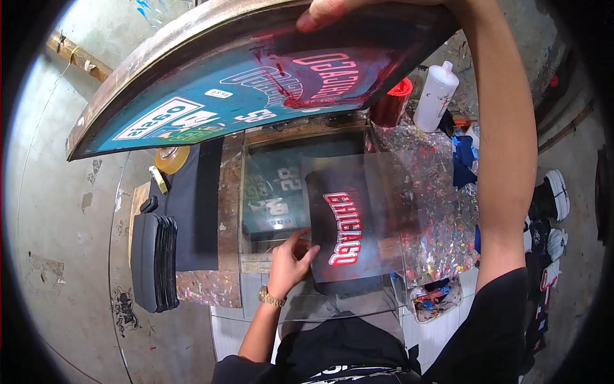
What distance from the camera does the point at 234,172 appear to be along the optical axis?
0.544m

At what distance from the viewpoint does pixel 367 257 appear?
0.419m

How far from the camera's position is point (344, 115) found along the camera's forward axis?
0.560 m

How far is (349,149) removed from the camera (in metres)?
0.619

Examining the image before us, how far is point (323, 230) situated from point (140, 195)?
75.8 centimetres

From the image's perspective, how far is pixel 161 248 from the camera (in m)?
0.434

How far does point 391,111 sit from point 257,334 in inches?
24.86

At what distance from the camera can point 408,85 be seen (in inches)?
16.40

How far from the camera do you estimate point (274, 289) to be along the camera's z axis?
1.155 ft

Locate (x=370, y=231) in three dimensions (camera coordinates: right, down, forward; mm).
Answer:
(140, 84, 442)

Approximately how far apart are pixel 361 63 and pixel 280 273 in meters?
0.370

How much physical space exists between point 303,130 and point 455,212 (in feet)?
1.670

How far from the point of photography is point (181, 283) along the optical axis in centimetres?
45.7

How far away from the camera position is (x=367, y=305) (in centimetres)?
42.1

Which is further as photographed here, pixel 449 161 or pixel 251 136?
pixel 251 136

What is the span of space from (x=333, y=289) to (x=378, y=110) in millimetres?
482

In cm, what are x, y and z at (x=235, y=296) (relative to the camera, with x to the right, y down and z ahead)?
(-18.8, 25.4, 42.6)

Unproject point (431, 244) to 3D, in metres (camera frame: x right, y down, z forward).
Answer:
(0.296, 0.119, 0.405)

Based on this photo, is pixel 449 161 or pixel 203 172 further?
pixel 203 172

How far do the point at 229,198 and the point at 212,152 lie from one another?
19.3 cm
